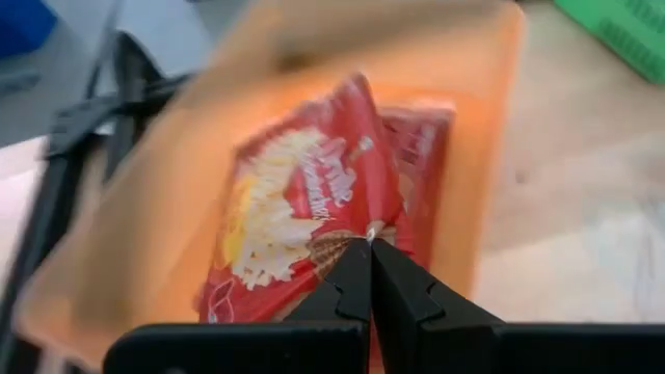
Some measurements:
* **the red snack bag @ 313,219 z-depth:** 0.15 m.
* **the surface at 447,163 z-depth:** 0.22 m.
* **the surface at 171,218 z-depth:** 0.23 m.
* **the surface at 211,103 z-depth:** 0.24 m.
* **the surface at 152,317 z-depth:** 0.21 m.
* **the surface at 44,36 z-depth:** 2.19 m.
